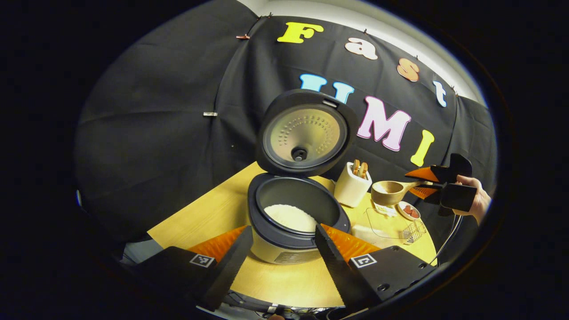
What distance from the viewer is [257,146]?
0.33 meters

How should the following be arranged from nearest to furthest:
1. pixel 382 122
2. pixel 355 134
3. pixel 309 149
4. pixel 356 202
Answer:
pixel 355 134, pixel 309 149, pixel 356 202, pixel 382 122

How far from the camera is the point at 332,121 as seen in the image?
298 millimetres

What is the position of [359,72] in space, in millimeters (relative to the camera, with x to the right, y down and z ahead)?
(491, -661, 639)

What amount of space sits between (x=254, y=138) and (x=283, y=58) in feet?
2.17

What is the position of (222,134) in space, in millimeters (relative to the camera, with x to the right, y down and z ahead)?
(-413, -217, 883)

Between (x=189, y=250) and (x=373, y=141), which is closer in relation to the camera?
(x=189, y=250)

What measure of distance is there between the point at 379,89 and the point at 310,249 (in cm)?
102.1

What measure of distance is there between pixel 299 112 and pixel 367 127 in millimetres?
684

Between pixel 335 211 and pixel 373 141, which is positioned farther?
pixel 373 141

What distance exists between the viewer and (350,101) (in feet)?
2.36

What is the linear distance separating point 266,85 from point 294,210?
0.81 metres

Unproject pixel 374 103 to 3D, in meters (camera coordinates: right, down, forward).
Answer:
(0.571, -0.421, 0.688)

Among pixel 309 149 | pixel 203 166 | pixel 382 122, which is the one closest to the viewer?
pixel 309 149

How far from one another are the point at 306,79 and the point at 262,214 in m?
0.86

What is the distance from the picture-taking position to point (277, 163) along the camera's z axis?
37.9cm

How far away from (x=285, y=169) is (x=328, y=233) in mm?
277

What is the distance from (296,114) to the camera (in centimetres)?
28.1

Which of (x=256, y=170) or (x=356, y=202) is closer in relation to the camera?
(x=356, y=202)

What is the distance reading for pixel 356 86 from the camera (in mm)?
680

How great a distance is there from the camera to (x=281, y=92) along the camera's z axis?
783 millimetres

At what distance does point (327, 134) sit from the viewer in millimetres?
331

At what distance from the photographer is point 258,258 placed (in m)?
0.27
